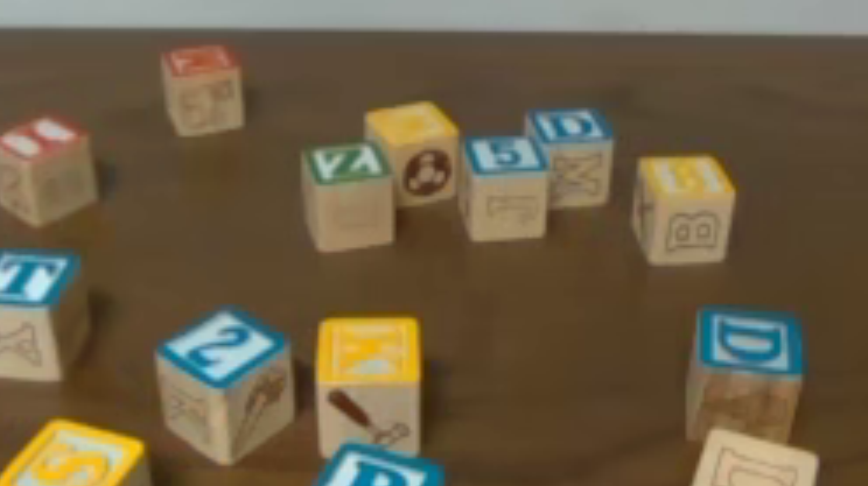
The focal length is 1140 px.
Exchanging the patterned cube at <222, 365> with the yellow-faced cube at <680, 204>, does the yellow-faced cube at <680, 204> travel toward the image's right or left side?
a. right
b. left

b

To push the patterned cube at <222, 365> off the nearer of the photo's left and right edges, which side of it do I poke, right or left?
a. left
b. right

b

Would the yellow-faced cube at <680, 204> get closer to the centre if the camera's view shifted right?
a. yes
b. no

a

